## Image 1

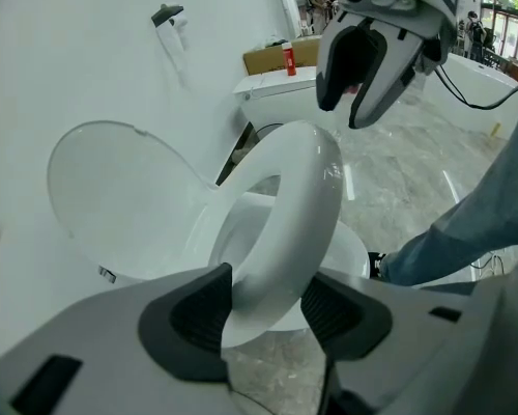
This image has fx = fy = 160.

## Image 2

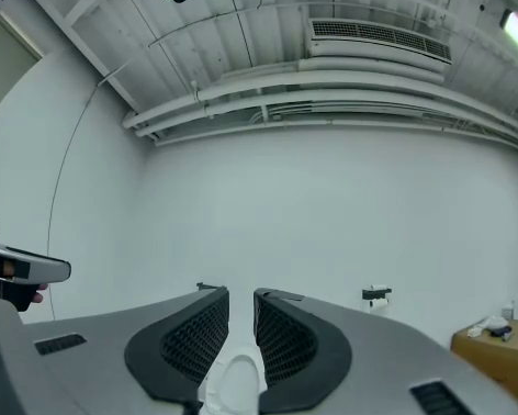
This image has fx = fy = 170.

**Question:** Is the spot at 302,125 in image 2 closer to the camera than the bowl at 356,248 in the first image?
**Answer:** no

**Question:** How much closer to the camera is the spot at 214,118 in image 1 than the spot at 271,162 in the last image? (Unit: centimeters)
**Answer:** 46.2 centimeters

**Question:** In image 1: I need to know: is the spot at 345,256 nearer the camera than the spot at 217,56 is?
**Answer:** yes

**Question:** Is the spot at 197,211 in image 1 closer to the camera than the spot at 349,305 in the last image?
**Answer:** yes

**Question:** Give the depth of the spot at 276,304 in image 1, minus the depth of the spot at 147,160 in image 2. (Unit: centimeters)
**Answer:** -164.8 centimeters

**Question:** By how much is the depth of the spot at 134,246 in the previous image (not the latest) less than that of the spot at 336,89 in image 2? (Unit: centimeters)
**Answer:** 80.7 centimeters

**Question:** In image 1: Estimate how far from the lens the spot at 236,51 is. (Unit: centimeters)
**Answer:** approximately 100.2 centimeters

